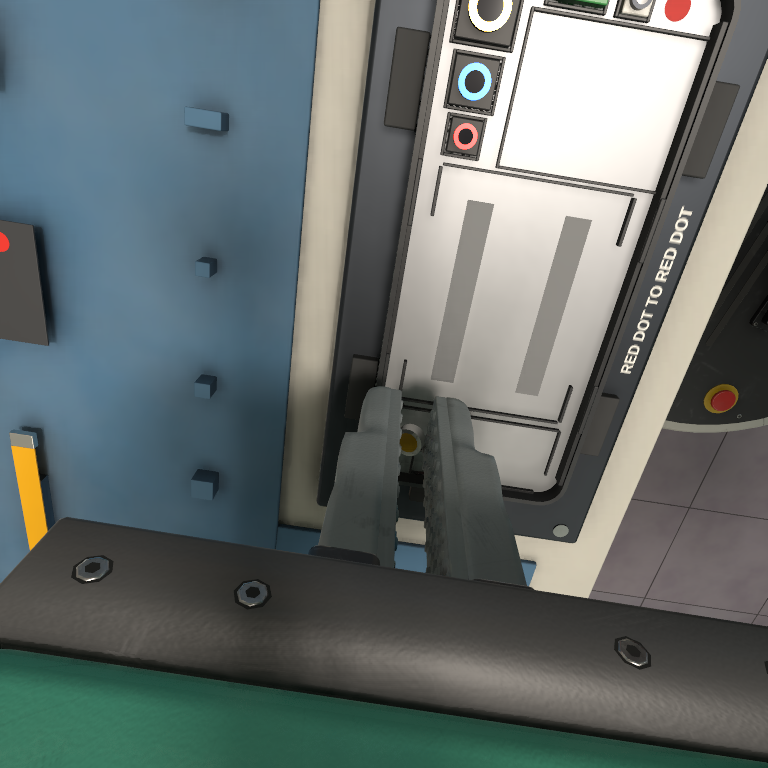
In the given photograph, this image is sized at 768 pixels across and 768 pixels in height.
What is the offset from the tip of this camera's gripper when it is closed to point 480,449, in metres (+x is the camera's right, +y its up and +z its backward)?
(0.027, -0.013, -0.031)

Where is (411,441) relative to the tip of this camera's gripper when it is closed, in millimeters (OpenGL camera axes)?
(-1, -6, 3)

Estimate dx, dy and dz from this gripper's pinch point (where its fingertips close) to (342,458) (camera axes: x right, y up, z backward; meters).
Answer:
(-0.018, -0.006, 0.043)

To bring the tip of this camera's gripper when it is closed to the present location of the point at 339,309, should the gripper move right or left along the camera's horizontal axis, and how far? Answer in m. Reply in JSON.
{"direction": "left", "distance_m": 0.024}

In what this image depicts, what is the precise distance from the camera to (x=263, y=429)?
0.208 metres

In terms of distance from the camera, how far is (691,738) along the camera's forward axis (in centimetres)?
6.0

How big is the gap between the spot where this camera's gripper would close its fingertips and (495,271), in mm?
54

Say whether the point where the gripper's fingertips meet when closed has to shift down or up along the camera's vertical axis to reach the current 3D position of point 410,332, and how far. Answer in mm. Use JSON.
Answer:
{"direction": "up", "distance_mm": 28}

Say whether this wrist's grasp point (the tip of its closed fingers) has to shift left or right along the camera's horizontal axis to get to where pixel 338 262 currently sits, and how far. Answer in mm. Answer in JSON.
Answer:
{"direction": "left", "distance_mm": 25}

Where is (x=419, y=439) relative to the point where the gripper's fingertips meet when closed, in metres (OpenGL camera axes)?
(0.002, -0.006, 0.004)

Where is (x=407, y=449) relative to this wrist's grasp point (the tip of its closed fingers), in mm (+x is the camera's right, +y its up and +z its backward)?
(-2, -9, 2)

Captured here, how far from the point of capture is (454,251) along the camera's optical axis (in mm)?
165

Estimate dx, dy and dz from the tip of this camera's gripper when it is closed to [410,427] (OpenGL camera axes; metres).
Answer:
(-0.001, -0.002, 0.003)

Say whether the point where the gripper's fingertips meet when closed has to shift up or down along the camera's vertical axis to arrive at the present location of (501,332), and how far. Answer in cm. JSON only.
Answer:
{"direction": "up", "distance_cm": 2.8}

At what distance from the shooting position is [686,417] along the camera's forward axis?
0.788m

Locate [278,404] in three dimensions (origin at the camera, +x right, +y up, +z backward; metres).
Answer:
(-0.041, -0.008, -0.203)

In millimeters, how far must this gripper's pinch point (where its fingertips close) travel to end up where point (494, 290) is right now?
49
